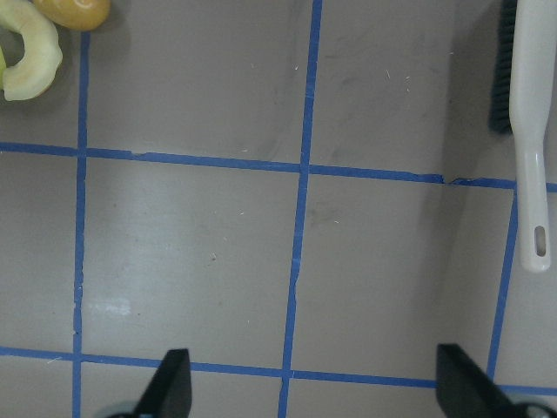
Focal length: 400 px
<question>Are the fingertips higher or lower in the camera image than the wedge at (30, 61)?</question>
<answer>lower</answer>
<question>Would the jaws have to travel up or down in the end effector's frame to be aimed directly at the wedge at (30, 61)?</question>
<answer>up</answer>
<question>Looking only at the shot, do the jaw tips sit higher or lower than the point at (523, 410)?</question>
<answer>higher</answer>
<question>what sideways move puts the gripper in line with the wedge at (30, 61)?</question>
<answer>left 26 cm</answer>
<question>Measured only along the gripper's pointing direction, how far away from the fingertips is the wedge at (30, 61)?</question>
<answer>around 26 cm</answer>
